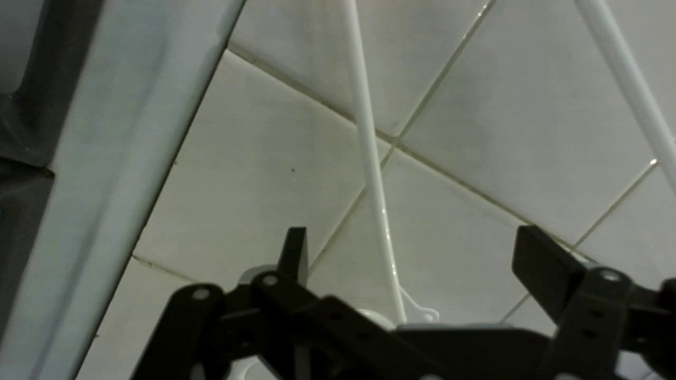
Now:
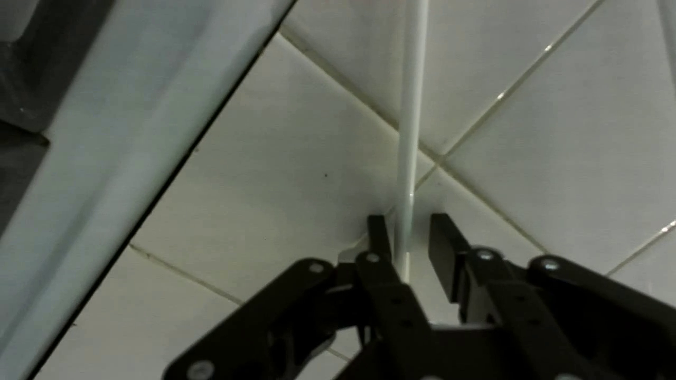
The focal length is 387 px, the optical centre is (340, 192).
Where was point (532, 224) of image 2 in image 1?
[497, 191]
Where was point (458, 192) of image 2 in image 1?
[420, 170]
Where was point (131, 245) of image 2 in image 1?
[133, 256]
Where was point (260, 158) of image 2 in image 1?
[233, 162]
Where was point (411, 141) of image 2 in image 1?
[367, 129]
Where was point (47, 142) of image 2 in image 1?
[52, 174]
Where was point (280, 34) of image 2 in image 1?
[229, 51]
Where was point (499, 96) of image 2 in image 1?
[438, 75]
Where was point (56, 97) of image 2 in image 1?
[53, 134]
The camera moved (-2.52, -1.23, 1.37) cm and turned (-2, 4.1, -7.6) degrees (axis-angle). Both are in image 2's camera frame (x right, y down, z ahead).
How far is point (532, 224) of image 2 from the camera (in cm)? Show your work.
In image 1: (497, 191)
Lens distortion: small
With the camera's turn undone = (497, 191) rotated by (2, -4.1, 7.6) degrees = (465, 196)
Shift in x = 465 - 532 = -67 px
Pixels from centre = 465 - 340 = 125 px
Depth = (focal length * move right - pixels from centre * move ahead) / shift = (387 * (-2.52) - 125 * 1.37) / (-67) = (-975.24 - 171.25) / (-67) = -1146.49 / (-67) = 17.1 cm
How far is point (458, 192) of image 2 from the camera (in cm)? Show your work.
In image 1: (420, 170)
Lens distortion: small
With the camera's turn undone = (420, 170) rotated by (2, -4.1, 7.6) degrees = (395, 166)
Shift in x = 395 - 458 = -63 px
Pixels from centre = 395 - 340 = 55 px
Depth = (focal length * move right - pixels from centre * move ahead) / shift = (387 * (-2.52) - 55 * 1.37) / (-63) = (-975.24 - 75.35) / (-63) = -1050.59 / (-63) = 16.7 cm
